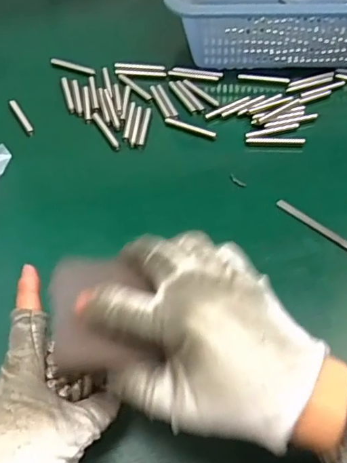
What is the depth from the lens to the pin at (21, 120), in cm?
55.1
